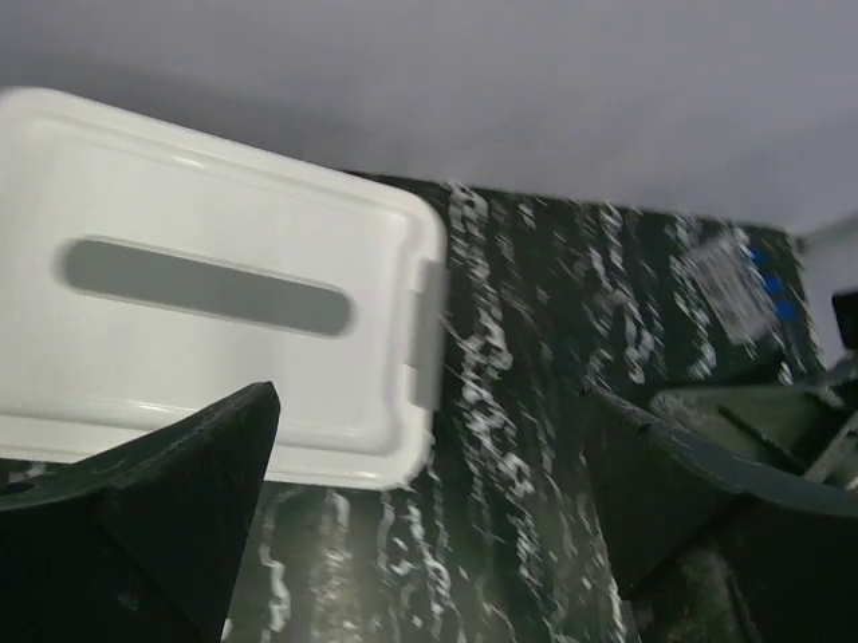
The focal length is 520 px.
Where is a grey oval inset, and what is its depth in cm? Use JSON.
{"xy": [99, 267], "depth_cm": 29.7}
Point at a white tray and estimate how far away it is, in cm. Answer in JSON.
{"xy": [150, 233], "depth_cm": 31.2}
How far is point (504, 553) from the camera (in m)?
0.512
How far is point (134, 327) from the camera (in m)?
0.296
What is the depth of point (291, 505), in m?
0.448
